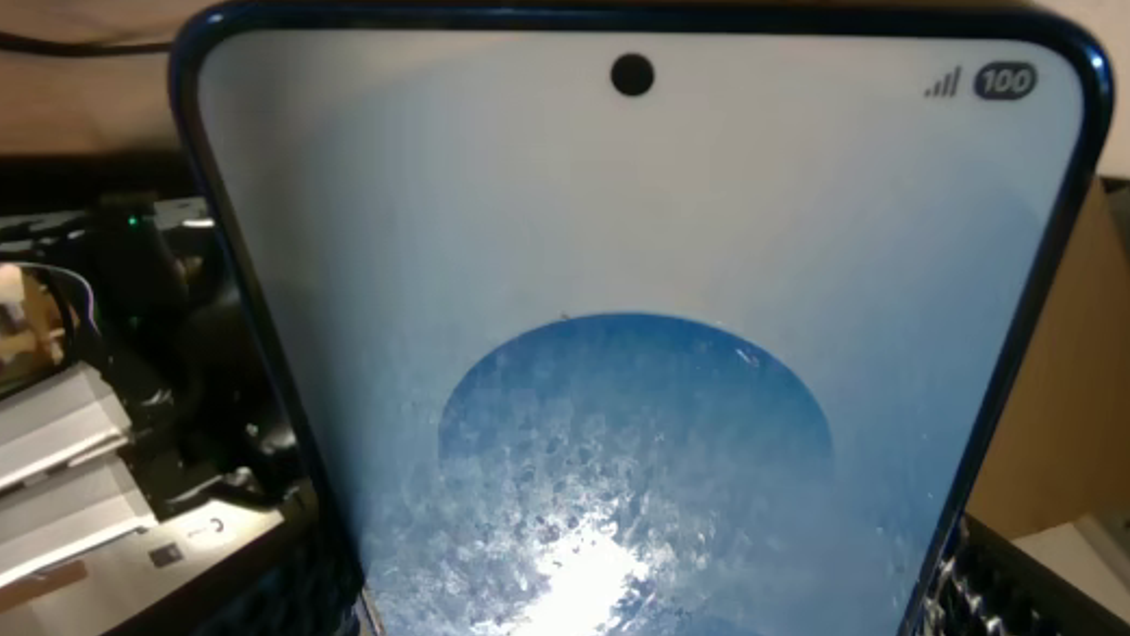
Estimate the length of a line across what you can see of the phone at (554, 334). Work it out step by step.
True span ≈ 8.0 cm
Edges: (259, 333), (1027, 338)
Apparent span = sqrt((1027 - 259)^2 + (338 - 333)^2) = 768 px
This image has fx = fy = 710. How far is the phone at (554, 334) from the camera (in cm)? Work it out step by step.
Distance from the camera = focal length * true span / apparent span = 710 * 8.0 / 768 = 7.4 cm
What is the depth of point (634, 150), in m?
0.064
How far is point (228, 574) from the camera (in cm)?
7.5
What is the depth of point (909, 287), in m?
0.070
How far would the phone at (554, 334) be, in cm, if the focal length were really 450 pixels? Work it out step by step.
Distance from the camera = focal length * true span / apparent span = 450 * 8.0 / 768 = 4.7 cm
